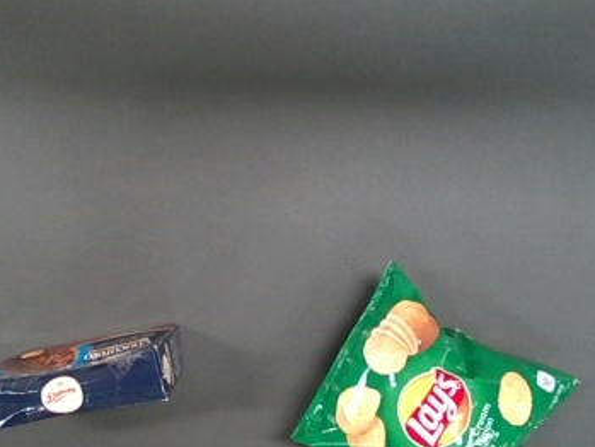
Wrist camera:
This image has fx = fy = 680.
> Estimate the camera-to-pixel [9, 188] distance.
Around 22.1 in.
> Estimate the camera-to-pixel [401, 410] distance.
Around 22.0 in.
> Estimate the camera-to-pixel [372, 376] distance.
Around 22.0 in.
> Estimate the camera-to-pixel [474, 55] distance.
Around 24.1 in.
